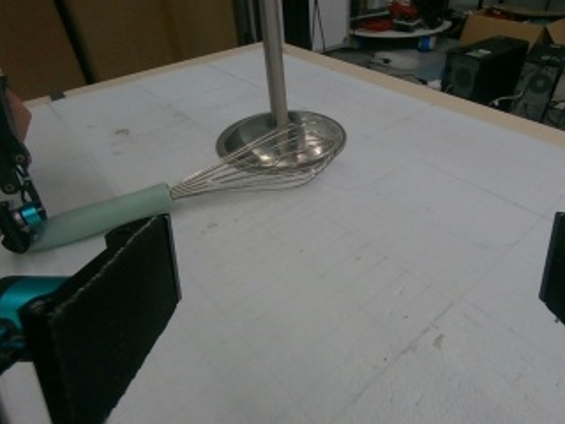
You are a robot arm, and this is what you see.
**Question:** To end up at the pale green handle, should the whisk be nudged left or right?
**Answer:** left

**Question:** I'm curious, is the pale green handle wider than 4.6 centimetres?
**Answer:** Nope

